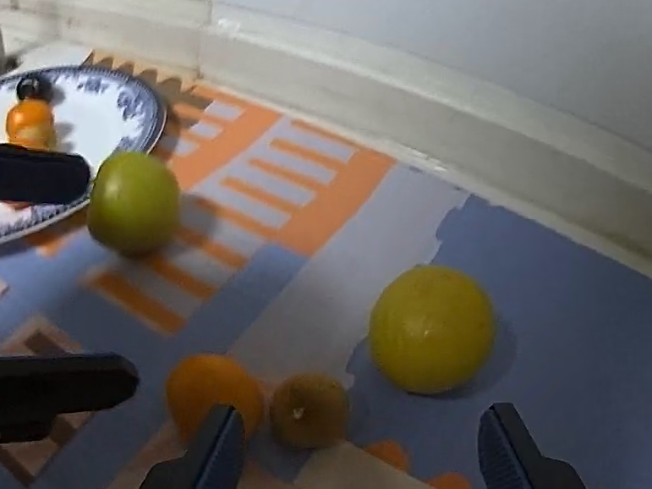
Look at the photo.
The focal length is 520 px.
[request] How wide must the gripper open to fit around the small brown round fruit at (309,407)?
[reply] ~2.7cm
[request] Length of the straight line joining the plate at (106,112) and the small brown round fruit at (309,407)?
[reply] ~26.8cm
